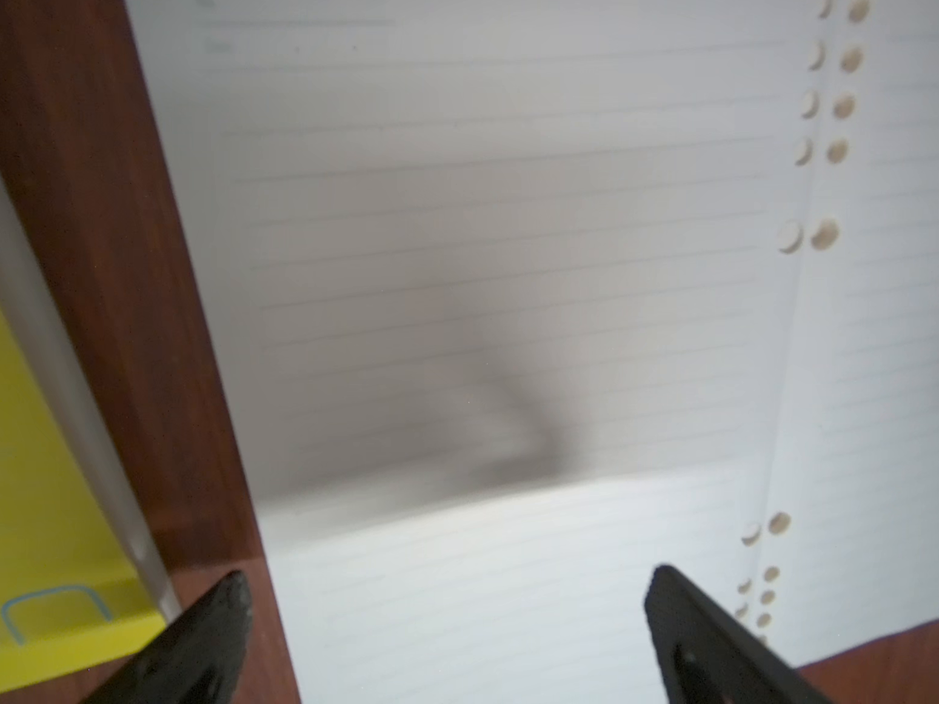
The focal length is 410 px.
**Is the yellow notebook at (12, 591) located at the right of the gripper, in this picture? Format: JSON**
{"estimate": false}

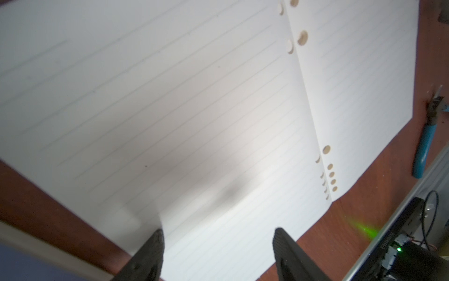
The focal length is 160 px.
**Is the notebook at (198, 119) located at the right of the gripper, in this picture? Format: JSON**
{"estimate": false}

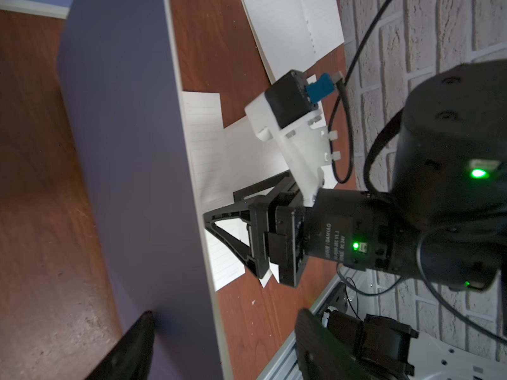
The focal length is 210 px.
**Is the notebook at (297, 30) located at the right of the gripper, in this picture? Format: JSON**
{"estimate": true}

